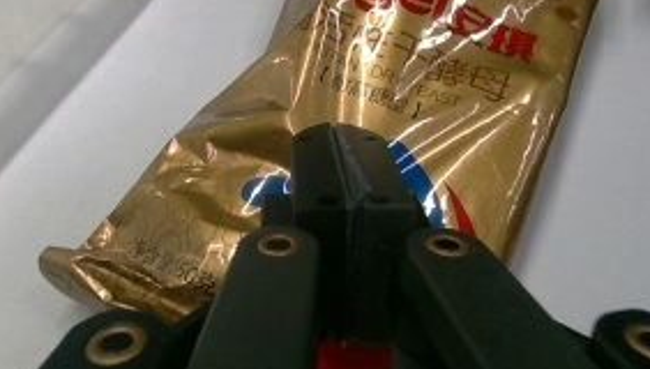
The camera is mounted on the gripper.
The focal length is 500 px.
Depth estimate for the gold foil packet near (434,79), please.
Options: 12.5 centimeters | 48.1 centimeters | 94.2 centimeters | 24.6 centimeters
12.5 centimeters
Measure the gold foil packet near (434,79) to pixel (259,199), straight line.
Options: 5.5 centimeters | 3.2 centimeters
5.5 centimeters
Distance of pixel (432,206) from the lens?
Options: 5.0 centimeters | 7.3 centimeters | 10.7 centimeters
10.7 centimeters
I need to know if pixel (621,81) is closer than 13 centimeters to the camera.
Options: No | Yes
No
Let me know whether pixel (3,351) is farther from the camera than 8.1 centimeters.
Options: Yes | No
Yes
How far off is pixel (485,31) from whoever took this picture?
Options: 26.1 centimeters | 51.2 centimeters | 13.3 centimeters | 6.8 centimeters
13.3 centimeters
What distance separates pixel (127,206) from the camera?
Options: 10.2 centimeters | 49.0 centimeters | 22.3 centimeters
10.2 centimeters
